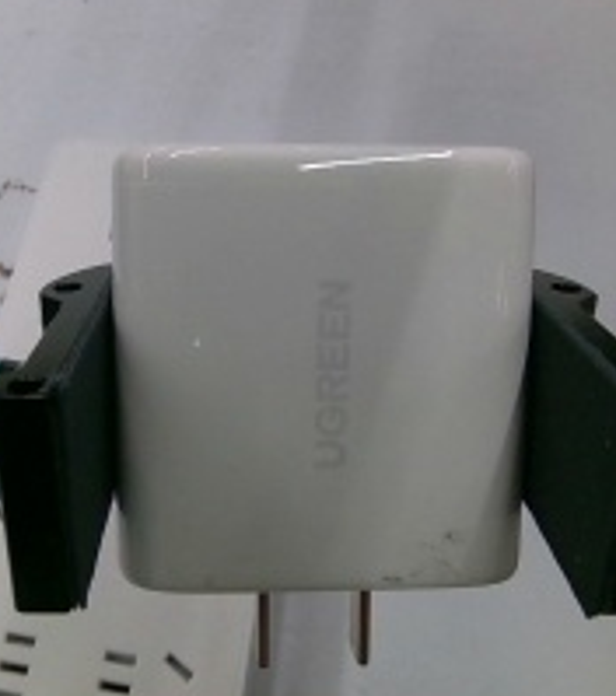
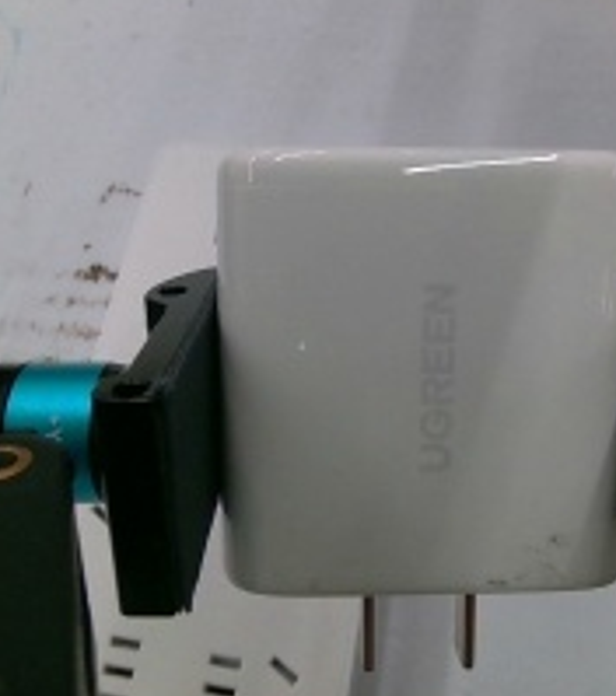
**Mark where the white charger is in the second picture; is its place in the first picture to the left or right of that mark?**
left

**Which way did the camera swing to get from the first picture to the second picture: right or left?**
left

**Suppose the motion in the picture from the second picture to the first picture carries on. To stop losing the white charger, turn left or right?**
left

